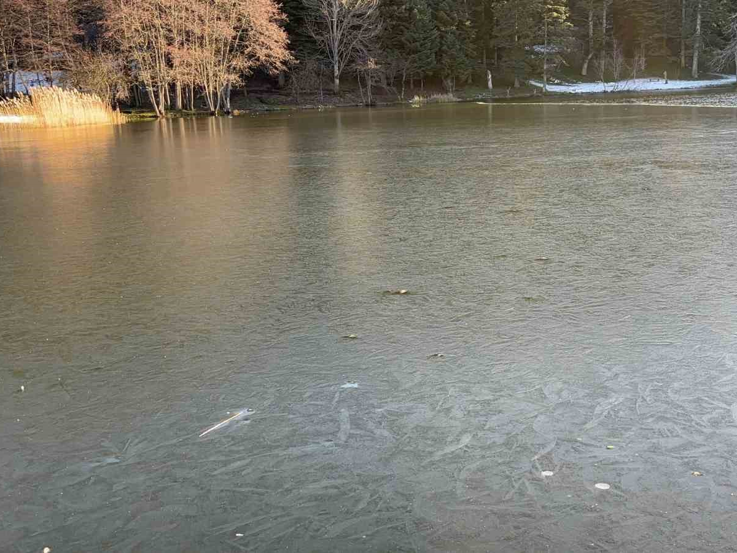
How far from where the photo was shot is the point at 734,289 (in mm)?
4198

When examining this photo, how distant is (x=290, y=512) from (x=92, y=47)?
42.6 meters

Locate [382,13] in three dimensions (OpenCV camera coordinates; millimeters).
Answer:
(832, -15801, 48157)

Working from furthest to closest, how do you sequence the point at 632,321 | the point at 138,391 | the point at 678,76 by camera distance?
the point at 678,76, the point at 632,321, the point at 138,391

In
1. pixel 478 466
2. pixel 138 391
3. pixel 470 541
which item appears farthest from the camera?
pixel 138 391

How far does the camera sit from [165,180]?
9988mm

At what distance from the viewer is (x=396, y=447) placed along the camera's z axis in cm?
255

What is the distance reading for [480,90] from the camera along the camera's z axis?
52980 millimetres

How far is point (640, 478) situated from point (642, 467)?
0.07m

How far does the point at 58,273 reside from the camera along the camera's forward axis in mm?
5103

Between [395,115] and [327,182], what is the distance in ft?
69.5

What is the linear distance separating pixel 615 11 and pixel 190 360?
229ft

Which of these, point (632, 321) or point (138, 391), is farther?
point (632, 321)

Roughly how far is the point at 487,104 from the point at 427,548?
37462 millimetres

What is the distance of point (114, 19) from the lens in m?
31.8

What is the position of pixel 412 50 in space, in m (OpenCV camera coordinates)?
(2.69, -13.86, 49.13)

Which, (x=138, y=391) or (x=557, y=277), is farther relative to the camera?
(x=557, y=277)

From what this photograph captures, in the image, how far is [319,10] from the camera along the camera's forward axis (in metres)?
44.5

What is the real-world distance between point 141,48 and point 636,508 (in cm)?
3504

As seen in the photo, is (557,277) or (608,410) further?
(557,277)

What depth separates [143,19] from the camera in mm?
31971

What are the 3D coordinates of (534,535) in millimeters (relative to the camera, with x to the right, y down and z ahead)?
(426, 664, 2059)

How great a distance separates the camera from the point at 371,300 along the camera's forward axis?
13.9ft
